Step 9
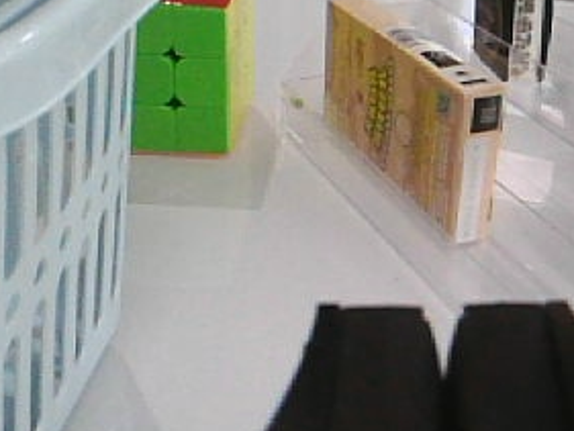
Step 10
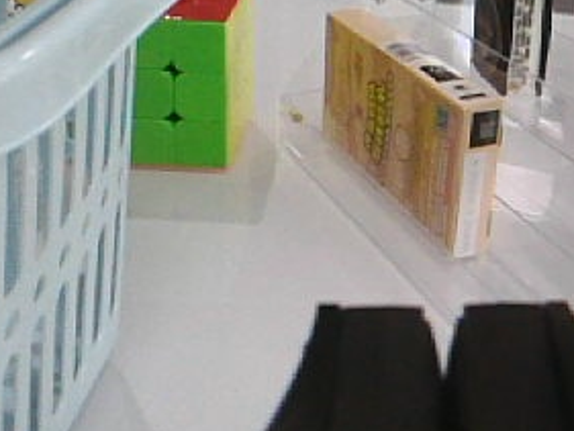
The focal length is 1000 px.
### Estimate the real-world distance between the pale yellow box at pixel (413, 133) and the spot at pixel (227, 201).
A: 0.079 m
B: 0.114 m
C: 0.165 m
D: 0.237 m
B

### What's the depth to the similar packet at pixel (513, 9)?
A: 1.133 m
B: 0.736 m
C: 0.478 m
C

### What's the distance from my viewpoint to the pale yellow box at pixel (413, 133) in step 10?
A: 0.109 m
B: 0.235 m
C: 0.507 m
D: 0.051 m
C

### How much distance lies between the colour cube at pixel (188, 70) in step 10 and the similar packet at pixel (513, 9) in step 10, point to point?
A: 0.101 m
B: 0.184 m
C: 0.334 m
B

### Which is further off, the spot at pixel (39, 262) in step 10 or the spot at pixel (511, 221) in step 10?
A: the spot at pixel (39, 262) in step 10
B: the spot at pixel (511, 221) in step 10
B

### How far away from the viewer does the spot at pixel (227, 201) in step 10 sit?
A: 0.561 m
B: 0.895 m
A

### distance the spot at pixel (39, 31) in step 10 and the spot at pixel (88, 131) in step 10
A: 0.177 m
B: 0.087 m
B

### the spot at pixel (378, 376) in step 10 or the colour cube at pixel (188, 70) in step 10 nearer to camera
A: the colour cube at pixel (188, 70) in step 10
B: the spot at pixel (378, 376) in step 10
B

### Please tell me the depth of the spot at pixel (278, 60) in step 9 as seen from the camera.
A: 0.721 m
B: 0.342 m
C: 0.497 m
A

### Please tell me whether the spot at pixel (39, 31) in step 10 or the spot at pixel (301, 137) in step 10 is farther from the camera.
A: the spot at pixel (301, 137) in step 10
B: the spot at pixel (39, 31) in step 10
A

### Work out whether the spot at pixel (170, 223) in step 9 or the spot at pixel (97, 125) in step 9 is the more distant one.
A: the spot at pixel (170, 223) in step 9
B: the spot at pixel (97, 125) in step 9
A

